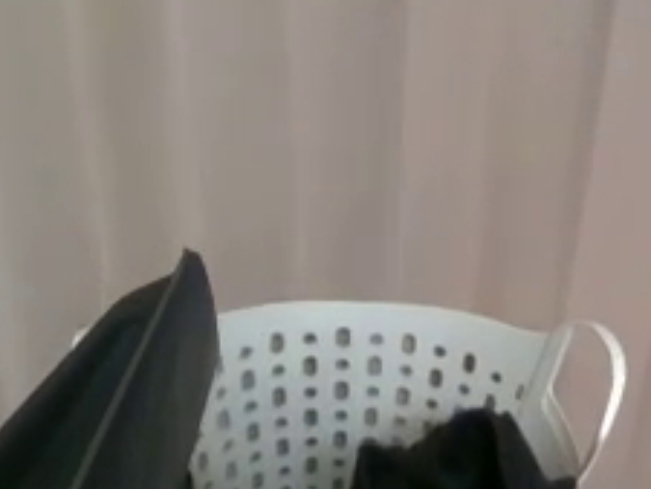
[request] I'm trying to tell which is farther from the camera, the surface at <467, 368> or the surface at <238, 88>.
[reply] surface at <467, 368>
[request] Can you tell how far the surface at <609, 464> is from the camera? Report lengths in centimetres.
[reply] 114.1
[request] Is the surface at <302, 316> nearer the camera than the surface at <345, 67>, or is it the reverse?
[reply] surface at <345, 67>
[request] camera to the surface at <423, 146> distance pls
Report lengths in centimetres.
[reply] 90.0
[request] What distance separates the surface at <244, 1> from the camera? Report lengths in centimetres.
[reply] 80.6
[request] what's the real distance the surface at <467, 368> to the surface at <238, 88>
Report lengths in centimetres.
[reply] 37.5
